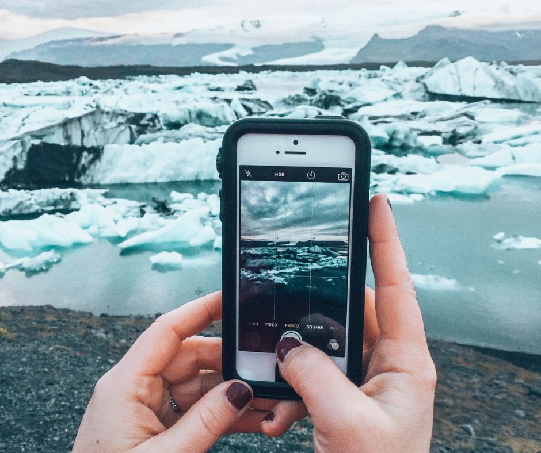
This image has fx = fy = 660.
I'd like to know the width of the black phone case. No need to be exact. Tell me briefly.
=> Approximately 7 centimeters.
Would the smartphone go between two walls 20 centimeters apart? Reply YES or NO.
=> YES
Determine the physical width of the phone screen. No need to be exact. Tell me briefly.
=> roughly 5 centimeters
What length does the smartphone have? No need to be exact. Tell me briefly.
=> Somewhere around 13 centimeters.
How long is the black phone case in actual size? No need to be exact. Tell me briefly.
=> 13 centimeters, roughly.
